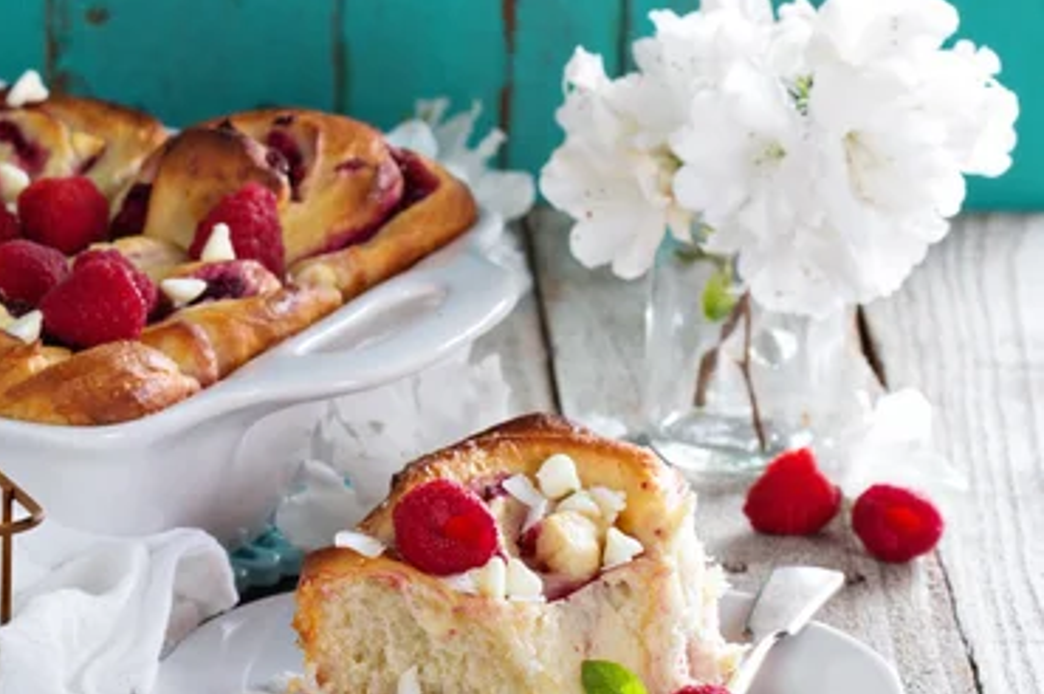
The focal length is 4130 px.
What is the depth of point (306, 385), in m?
1.05
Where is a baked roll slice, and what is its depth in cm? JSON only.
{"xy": [526, 602], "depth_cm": 94.7}
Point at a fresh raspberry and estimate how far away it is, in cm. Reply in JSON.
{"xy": [444, 528], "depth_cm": 95.2}
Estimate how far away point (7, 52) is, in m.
1.43
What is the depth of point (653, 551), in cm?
96.8
